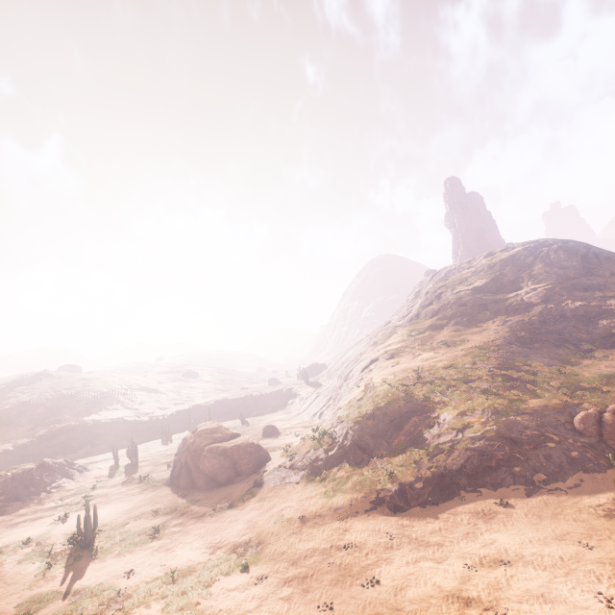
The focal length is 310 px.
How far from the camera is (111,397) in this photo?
7575cm

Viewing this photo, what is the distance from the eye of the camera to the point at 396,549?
15148mm

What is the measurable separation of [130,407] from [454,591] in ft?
255

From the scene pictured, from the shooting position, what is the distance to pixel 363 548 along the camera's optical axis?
1556cm

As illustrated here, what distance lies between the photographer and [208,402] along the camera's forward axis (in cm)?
7562

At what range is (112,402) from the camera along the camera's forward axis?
73.8 m

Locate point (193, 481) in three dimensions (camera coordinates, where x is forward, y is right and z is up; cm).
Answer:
(2931, -1085, -1663)

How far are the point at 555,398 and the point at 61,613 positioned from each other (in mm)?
33324

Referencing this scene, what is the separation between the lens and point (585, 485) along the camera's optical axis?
1681 cm

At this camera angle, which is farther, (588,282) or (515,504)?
(588,282)

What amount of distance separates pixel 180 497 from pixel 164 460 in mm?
17096

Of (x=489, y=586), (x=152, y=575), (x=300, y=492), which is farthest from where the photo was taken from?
(x=300, y=492)

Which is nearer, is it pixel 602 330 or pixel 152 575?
pixel 152 575

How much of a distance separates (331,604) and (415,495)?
27.7ft

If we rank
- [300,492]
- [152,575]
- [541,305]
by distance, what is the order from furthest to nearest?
[541,305] → [300,492] → [152,575]

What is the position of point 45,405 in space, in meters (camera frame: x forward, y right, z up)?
(67.31, -57.32, -21.56)

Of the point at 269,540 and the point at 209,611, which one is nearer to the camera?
the point at 209,611

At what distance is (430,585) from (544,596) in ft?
12.9

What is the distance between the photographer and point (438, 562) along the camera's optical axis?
1380 cm

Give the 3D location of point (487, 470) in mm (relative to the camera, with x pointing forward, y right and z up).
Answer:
(18969, 11115, -10048)

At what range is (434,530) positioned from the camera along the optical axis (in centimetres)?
1605

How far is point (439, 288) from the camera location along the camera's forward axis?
59.8 metres

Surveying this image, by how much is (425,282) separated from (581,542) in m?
64.1
